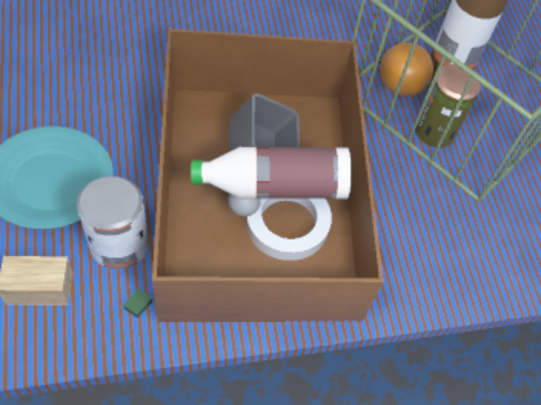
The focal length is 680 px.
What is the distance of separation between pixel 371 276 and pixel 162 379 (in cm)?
98.4

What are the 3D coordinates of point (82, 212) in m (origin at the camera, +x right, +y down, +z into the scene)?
(-0.215, 0.012, 0.803)

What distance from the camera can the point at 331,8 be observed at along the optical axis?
3.880 ft

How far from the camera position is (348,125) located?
988mm

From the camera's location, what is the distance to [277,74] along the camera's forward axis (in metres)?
1.025

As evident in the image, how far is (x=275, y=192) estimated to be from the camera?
0.842 meters

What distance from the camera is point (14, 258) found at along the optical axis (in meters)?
0.839

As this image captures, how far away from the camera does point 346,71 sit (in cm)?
101.1

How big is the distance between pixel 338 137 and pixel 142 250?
34.6cm

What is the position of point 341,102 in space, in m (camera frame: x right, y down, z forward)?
(0.110, -0.153, 1.041)

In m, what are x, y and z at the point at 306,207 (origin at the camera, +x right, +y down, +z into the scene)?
(0.051, 0.008, 0.957)

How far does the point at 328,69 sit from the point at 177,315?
0.430 meters

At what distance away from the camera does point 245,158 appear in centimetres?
83.3

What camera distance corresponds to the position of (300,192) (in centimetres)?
84.3

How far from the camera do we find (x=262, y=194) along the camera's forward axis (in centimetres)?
84.4
